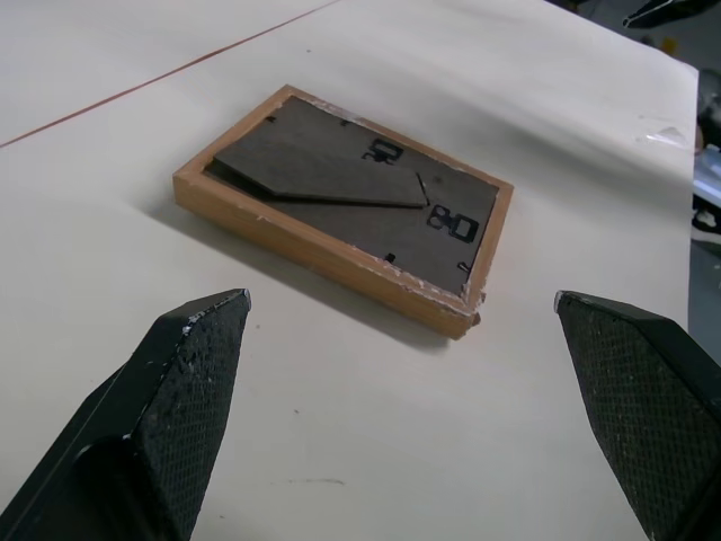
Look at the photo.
Question: Depth order question: does point column 321, row 308 come after point column 674, row 366 going away from the camera?
Answer: Yes

Question: Depth order question: does point column 206, row 178 come after point column 207, row 397 going away from the camera?
Answer: Yes

Question: Depth order question: does point column 314, row 104 come after point column 660, row 396 going away from the camera?
Answer: Yes

Question: How far off is point column 690, row 466 from whoever took this picture?
Answer: About 6.1 cm

